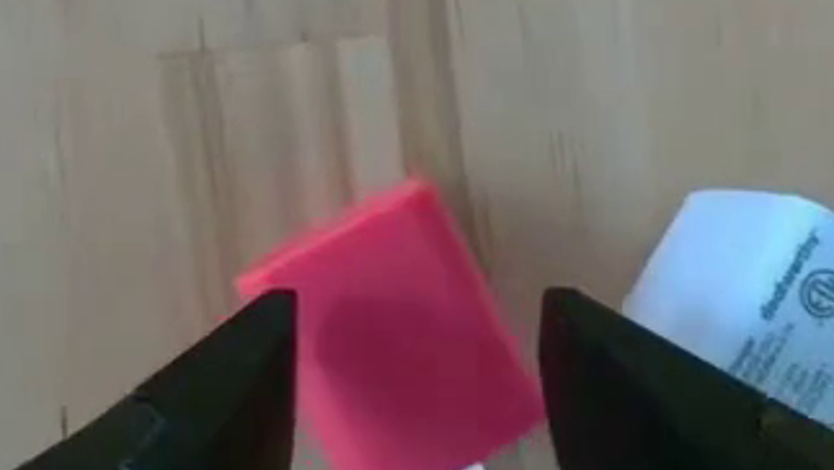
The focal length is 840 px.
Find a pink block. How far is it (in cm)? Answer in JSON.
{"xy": [393, 344], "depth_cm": 11.5}
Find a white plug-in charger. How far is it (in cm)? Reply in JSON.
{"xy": [786, 308], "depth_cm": 11.3}
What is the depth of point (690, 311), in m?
0.119
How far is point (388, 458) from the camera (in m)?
0.115
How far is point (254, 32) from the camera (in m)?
0.147
